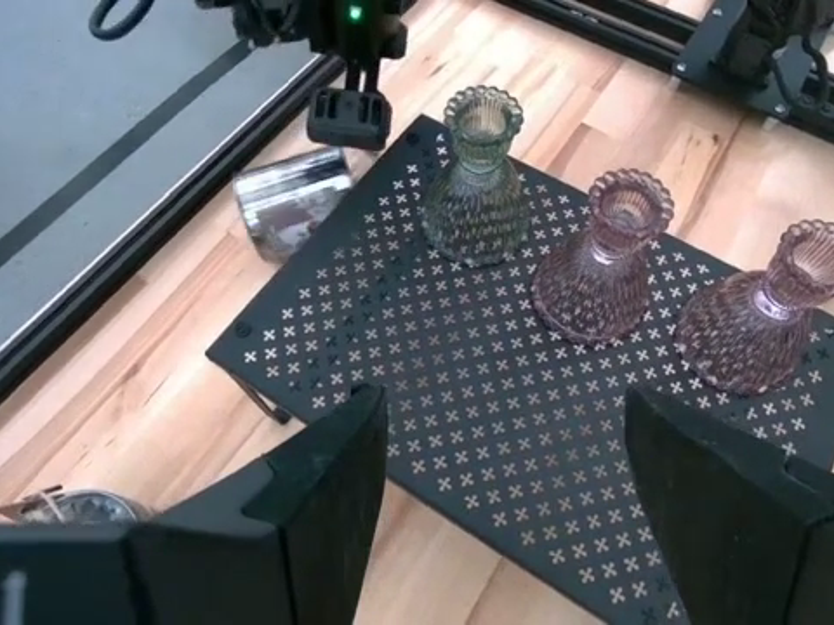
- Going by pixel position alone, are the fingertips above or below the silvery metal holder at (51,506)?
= above
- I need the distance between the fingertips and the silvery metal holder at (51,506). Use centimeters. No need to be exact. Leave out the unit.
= 33
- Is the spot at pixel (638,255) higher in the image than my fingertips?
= yes
